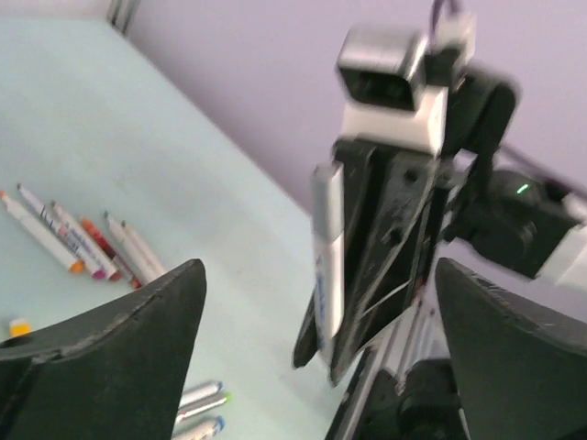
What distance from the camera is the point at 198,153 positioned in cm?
63.9

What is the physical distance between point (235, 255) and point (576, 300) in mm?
545

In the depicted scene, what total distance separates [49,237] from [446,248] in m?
0.572

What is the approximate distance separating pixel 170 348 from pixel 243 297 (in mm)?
401

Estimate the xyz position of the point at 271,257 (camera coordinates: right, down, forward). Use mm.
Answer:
(-31, 54, 584)

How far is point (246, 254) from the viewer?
0.561m

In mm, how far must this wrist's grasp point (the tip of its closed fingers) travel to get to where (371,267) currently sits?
61

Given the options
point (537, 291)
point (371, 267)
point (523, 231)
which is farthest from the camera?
point (537, 291)

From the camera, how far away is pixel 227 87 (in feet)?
2.394

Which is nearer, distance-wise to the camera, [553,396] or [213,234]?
[553,396]

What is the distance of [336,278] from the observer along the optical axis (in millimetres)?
176

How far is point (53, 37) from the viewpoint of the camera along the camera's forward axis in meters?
0.618

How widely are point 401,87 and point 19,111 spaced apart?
0.493 meters

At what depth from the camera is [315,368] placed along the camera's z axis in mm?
504

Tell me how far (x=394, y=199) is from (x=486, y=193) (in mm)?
103

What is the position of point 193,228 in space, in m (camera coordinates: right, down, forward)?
(-0.132, 0.012, 0.536)

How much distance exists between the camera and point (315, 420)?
17.94 inches

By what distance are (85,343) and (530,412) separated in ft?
0.297

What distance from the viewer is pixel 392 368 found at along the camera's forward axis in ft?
1.872

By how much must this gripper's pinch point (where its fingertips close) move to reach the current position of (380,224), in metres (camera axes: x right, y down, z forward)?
(0.036, -0.016, 0.057)

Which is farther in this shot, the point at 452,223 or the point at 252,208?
the point at 252,208

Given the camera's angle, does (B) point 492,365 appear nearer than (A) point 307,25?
Yes

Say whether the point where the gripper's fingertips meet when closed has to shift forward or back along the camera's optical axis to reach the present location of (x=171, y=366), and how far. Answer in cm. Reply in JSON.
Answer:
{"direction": "back", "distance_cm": 3.2}

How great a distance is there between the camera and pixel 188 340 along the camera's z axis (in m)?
0.131

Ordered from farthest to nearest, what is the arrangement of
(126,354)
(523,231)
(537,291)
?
1. (537,291)
2. (523,231)
3. (126,354)

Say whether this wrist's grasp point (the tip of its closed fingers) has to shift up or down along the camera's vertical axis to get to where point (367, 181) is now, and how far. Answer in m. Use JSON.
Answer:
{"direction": "up", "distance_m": 0.039}

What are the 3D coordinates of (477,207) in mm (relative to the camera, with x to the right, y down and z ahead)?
(129, -9, 265)
